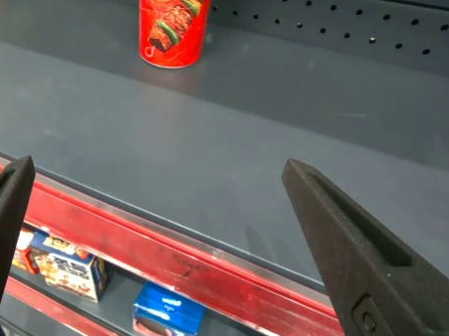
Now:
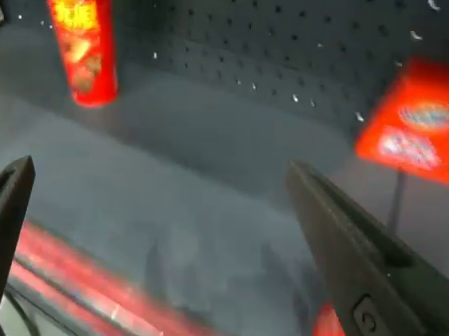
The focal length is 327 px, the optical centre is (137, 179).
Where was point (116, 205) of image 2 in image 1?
[236, 170]
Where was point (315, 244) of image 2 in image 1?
on the gripper
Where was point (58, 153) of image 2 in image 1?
[137, 116]
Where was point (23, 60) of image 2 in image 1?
[56, 20]
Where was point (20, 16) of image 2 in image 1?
out of view
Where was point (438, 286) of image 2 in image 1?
on the gripper
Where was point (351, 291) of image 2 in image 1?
on the gripper
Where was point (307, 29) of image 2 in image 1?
out of view
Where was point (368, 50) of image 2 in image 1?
out of view
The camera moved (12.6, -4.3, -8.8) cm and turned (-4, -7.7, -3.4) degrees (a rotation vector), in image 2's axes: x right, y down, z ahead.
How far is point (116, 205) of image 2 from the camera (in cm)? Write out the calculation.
In image 1: (236, 170)
Lens distortion: small
With the camera's turn undone = (236, 170) rotated by (4, 7.7, 3.4) degrees = (288, 154)
Shift in x = 288 - 116 = 172 px
Pixels from centre = 288 - 137 = 151 px
Depth = (focal length × move right - pixels from centre × move ahead) / shift = (327 × 12.6 - 151 × (-8.8)) / 172 = (4120.2 - (-1328.8)) / 172 = 5449 / 172 = 31.7 cm
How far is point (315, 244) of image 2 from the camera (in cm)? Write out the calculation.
In image 1: it moves with the camera, so can't triangulate
Depth ≈ 10.2 cm
